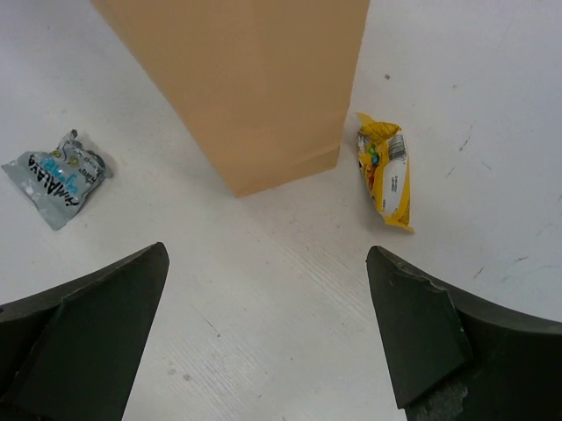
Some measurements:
I need the depth offset of the spot at (385, 178) relative to the spot at (76, 284), please. (Unit: inches) Answer in a sentence.
Answer:
The range offset of the spot at (385, 178) beyond the spot at (76, 284) is 8.4in.
Length of the straight line joining the spot at (412, 54) and the spot at (46, 299) in inches? Answer in a sentence.
Answer:
The distance of the spot at (412, 54) from the spot at (46, 299) is about 16.6in.
How do the spot at (46, 299) and the spot at (34, 58) compare, which is closer to the camera? Answer in a sentence.
Answer:
Comparing the spot at (46, 299) with the spot at (34, 58), the nearer to the camera is the spot at (46, 299).
In terms of distance from the camera, does the spot at (397, 224) exceed the spot at (412, 54)? Write 1 for yes and 0 for no.
Answer:
0
Determine the distance from the spot at (250, 367) to the spot at (397, 224). (Unit: inches) Answer in a sentence.
Answer:
Going straight from the spot at (250, 367) to the spot at (397, 224) covers 7.5in.
How far does the spot at (34, 58) sit from the spot at (76, 284) in inches? Answer in a sentence.
Answer:
A string stretched from the spot at (76, 284) to the spot at (34, 58) would measure 18.0in.
What depth would a depth sensor at the camera report for the spot at (250, 367) in inches? Answer in a sentence.
Answer:
Looking through the camera, the spot at (250, 367) is about 12.6in away.
